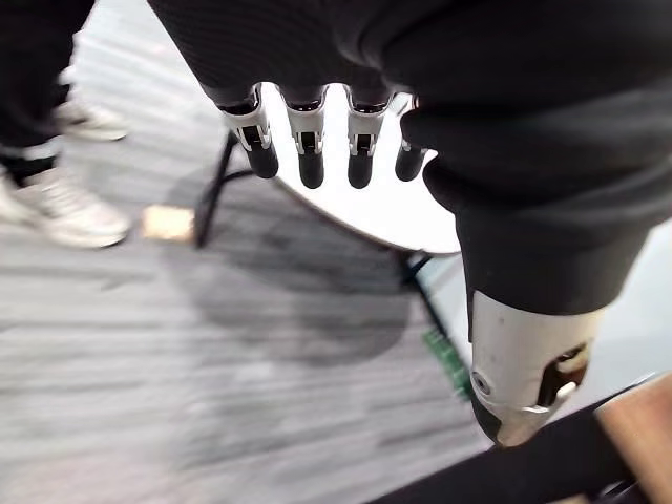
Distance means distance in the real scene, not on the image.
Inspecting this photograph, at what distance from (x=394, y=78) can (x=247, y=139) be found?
0.097m

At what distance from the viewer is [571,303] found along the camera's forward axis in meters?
0.079

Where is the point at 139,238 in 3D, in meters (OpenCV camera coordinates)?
(-0.493, -0.054, 0.762)

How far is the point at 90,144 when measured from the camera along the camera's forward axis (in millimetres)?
882

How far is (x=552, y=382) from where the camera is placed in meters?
0.106

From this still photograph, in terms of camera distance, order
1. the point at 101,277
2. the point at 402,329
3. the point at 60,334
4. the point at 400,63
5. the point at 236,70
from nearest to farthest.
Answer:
the point at 400,63 < the point at 236,70 < the point at 60,334 < the point at 101,277 < the point at 402,329

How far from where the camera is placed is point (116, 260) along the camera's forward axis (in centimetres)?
69.8

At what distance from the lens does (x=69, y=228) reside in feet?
2.258

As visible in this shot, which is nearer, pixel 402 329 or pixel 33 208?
pixel 33 208

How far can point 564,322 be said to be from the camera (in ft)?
0.281

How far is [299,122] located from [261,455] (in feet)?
2.101

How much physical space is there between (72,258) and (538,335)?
83.7 centimetres

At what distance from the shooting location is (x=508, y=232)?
0.230 feet

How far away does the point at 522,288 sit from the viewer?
8.1cm

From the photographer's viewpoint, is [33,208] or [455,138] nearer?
[455,138]

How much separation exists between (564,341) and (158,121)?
1.303 meters

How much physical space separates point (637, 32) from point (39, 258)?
86.8cm

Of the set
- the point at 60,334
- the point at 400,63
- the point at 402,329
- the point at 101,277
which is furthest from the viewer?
the point at 402,329

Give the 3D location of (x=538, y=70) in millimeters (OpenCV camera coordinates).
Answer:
(28, -28, 46)

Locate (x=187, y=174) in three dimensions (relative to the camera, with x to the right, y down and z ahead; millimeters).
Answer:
(-484, -266, 976)

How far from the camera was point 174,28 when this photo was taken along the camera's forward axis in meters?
0.074

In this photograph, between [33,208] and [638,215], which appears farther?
[33,208]

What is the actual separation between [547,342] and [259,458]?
2.129ft
